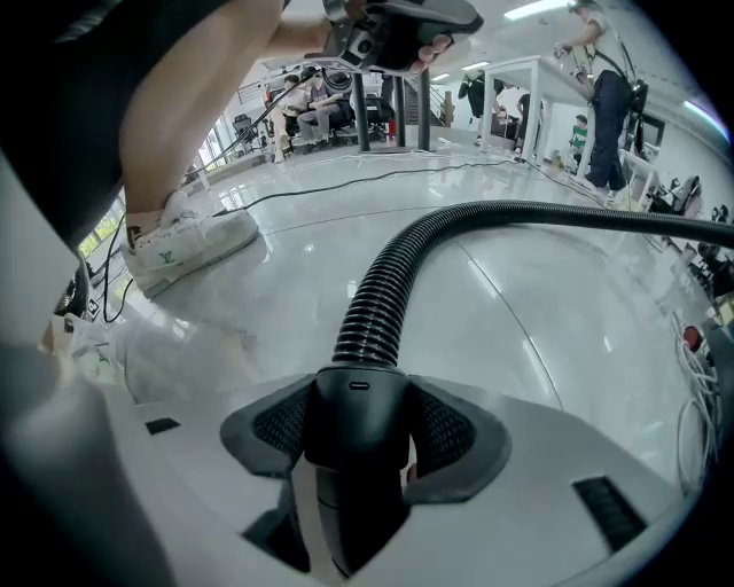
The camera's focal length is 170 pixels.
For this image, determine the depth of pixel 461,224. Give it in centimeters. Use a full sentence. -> Measured from the camera, pixel 461,224 is 19.0 cm away.
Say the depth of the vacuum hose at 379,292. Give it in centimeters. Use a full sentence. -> In this image, the depth of the vacuum hose at 379,292 is roughly 10.1 cm.
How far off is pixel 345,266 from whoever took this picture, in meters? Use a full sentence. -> The estimated depth of pixel 345,266 from the camera is 0.186 m.
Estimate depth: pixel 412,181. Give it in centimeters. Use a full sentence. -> Looking through the camera, pixel 412,181 is about 38.4 cm away.
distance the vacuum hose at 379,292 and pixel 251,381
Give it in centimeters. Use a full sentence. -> Taking depth into account, the vacuum hose at 379,292 and pixel 251,381 are 11.6 cm apart.
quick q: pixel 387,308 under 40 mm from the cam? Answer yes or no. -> No.
